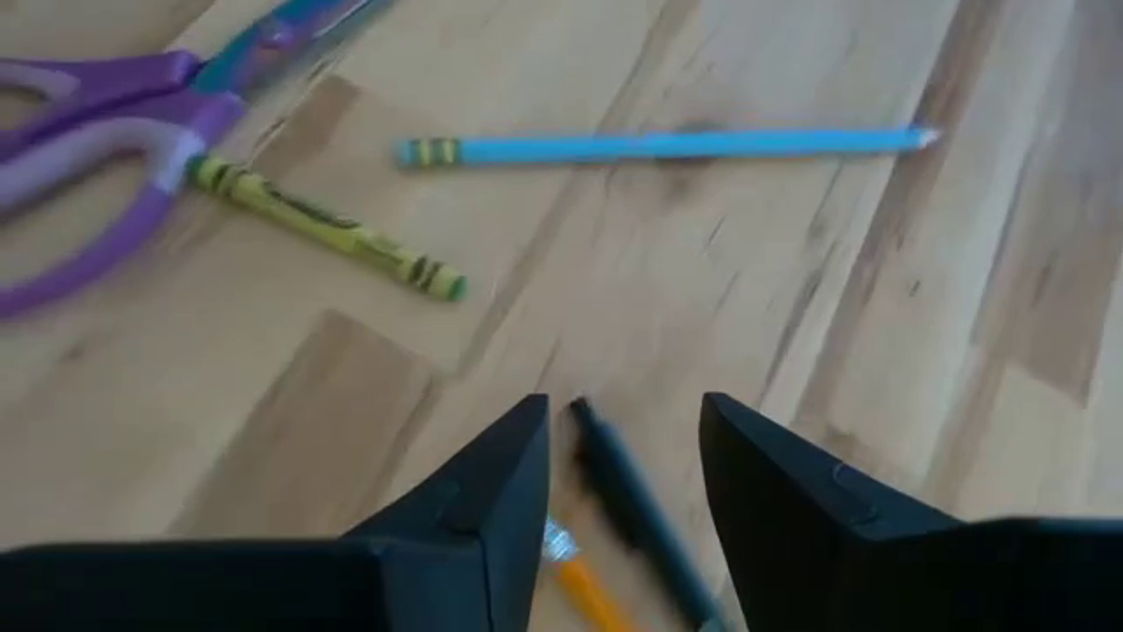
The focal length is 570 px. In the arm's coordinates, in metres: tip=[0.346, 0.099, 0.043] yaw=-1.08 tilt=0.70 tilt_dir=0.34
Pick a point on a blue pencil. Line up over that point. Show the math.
Blue pencil: pixel (667, 144)
Spot straight below the gripper: (587, 445)
Offset right in the image ~ 0.027 m
Offset up in the image ~ 0.097 m
Image right, in the arm's axes = (cos(yaw), sin(yaw)) = (cos(-1.08), sin(-1.08)) = (0.471, -0.882)
Image up, in the arm's axes = (-sin(yaw), cos(yaw)) = (0.882, 0.471)
Move = offset right * image right + offset up * image up = 0.027 * (0.471, -0.882) + 0.097 * (0.882, 0.471) = (0.098, 0.022) m
Target = tip + move = (0.346, 0.099) + (0.098, 0.022) = (0.444, 0.121) m
Length of the move = sqrt(0.098**2 + 0.022**2) = 0.100 m
Lined up before the move (within 0.02 m)? 0.100 >= 0.02, so no
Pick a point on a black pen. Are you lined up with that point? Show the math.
Black pen: pixel (630, 492)
Spot straight below the gripper: (587, 445)
Offset right in the image ~ 0.011 m
Offset up in the image ~ -0.013 m
Image right, in the arm's axes = (cos(yaw), sin(yaw)) = (cos(-1.08), sin(-1.08)) = (0.471, -0.882)
Image up, in the arm's axes = (-sin(yaw), cos(yaw)) = (0.882, 0.471)
Move = offset right * image right + offset up * image up = 0.011 * (0.471, -0.882) + (-0.013) * (0.882, 0.471) = (-0.006, -0.016) m
Target = tip + move = (0.346, 0.099) + (-0.006, -0.016) = (0.340, 0.083) m
Length of the move = sqrt((-0.006)**2 + (-0.016)**2) = 0.017 m
Lined up (within 0.02 m)? 0.017 < 0.02, so yes
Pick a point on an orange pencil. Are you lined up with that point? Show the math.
Orange pencil: pixel (579, 576)
Spot straight below the gripper: (587, 445)
Offset right in the image ~ -0.002 m
Offset up in the image ~ -0.034 m
Image right, in the arm's axes = (cos(yaw), sin(yaw)) = (cos(-1.08), sin(-1.08)) = (0.471, -0.882)
Image up, in the arm's axes = (-sin(yaw), cos(yaw)) = (0.882, 0.471)
Move = offset right * image right + offset up * image up = -0.002 * (0.471, -0.882) + (-0.034) * (0.882, 0.471) = (-0.031, -0.014) m
Target = tip + move = (0.346, 0.099) + (-0.031, -0.014) = (0.315, 0.085) m
Length of the move = sqrt((-0.031)**2 + (-0.014)**2) = 0.034 m
Lined up (within 0.02 m)? 0.034 >= 0.02, so no
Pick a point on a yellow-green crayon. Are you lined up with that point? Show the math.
Yellow-green crayon: pixel (325, 225)
Spot straight below the gripper: (587, 445)
Offset right in the image ~ -0.077 m
Offset up in the image ~ 0.060 m
Image right, in the arm's axes = (cos(yaw), sin(yaw)) = (cos(-1.08), sin(-1.08)) = (0.471, -0.882)
Image up, in the arm's axes = (-sin(yaw), cos(yaw)) = (0.882, 0.471)
Move = offset right * image right + offset up * image up = -0.077 * (0.471, -0.882) + 0.060 * (0.882, 0.471) = (0.017, 0.096) m
Target = tip + move = (0.346, 0.099) + (0.017, 0.096) = (0.363, 0.195) m
Length of the move = sqrt(0.017**2 + 0.096**2) = 0.097 m
Lined up (within 0.02 m)? 0.097 >= 0.02, so no
